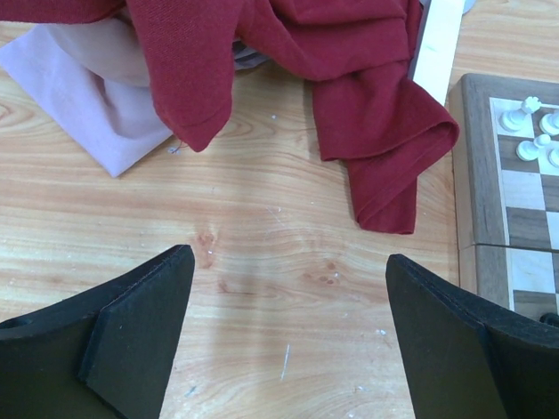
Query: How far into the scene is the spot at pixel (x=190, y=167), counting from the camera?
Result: 29.5 centimeters.
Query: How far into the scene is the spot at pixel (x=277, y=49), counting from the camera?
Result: 20.4 centimeters.
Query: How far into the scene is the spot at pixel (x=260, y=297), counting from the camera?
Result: 27.0 centimeters.
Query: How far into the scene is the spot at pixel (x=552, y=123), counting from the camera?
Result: 28.6 centimeters.
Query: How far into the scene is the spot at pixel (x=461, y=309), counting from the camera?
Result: 8.8 centimeters.
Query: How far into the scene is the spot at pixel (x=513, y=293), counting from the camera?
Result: 25.2 centimeters.
